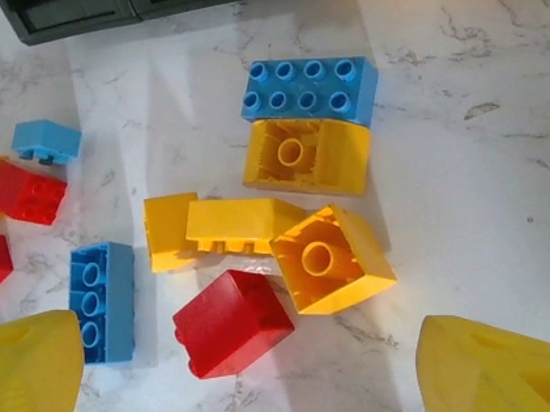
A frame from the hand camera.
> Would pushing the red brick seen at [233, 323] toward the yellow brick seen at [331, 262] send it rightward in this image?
yes
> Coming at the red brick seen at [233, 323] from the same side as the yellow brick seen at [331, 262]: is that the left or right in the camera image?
right
